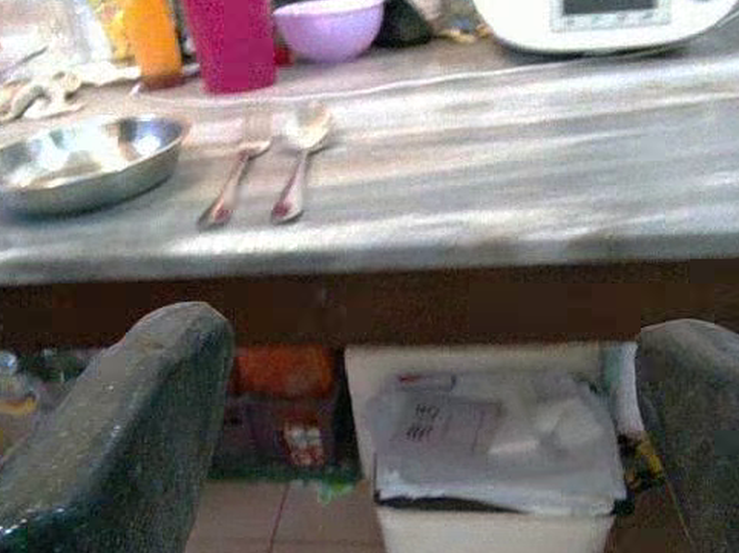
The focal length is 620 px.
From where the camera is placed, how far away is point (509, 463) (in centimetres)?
77.9

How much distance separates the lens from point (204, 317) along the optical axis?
9.3 centimetres

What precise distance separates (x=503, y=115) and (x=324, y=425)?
0.70 meters

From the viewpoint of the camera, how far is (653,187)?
1.194 feet

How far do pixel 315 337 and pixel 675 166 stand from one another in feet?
0.81

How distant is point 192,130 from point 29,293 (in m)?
0.23

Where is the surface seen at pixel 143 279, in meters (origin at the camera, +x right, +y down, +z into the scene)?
(-0.137, 0.002, 0.378)

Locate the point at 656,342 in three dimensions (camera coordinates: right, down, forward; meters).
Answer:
(0.044, 0.010, 0.096)

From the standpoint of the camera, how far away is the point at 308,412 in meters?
1.05

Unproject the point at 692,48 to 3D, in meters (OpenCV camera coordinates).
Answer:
(0.339, -0.240, 0.664)

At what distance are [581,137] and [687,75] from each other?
0.637 feet

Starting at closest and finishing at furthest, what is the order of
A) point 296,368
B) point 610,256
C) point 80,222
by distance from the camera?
point 610,256
point 80,222
point 296,368

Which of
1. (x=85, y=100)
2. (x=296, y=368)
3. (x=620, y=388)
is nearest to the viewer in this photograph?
(x=85, y=100)

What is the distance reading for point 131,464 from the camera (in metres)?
0.07

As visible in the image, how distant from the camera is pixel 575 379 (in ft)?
2.94

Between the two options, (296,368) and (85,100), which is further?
(296,368)

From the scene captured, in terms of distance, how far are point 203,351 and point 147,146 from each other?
0.45 m

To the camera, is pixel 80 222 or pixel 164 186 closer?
pixel 80 222

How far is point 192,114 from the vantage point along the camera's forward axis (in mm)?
645

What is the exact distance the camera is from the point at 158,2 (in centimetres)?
73.4

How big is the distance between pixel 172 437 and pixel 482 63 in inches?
27.55

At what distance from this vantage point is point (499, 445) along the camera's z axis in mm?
808

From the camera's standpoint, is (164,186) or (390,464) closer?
(164,186)
